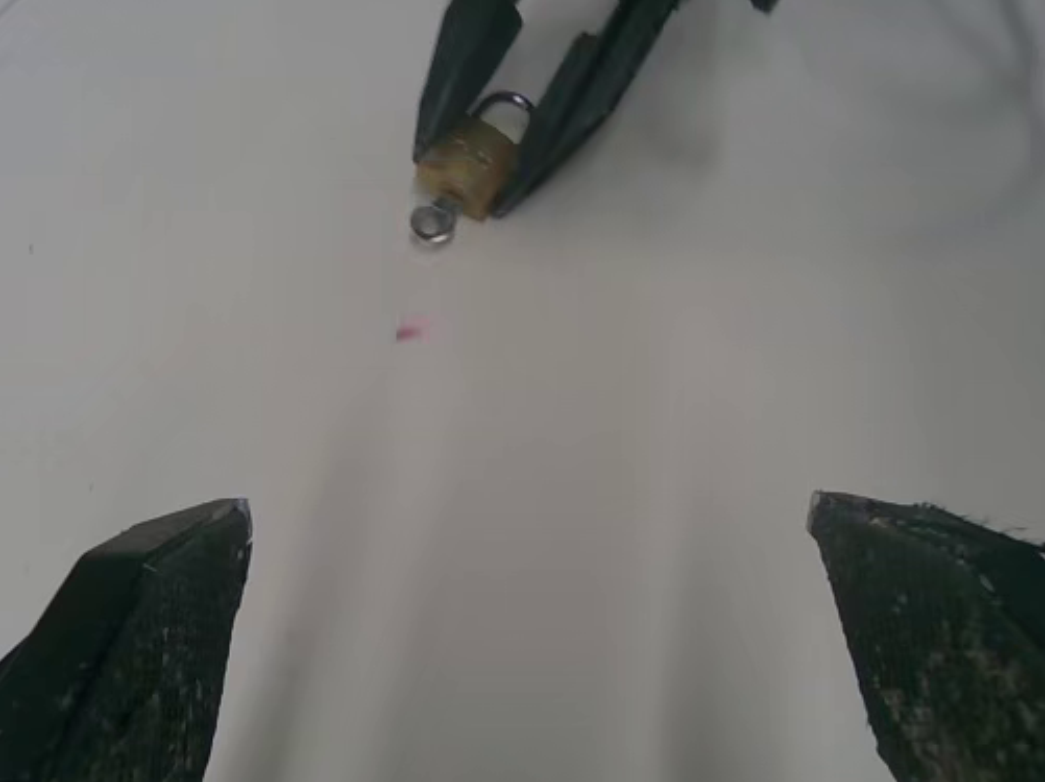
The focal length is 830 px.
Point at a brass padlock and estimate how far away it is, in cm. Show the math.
Position in the image: (466, 167)
Endpoints: (452, 134), (512, 168)
Span in the image = √((512 − 452)² + (168 − 134)²) = 69 px
Actual span ≈ 1.9 cm
Depth = focal length × actual span ÷ span in the image = 830 × 1.9 ÷ 69 = 22.9 cm
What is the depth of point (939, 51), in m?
0.25
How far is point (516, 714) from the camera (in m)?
0.16
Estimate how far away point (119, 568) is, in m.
0.07
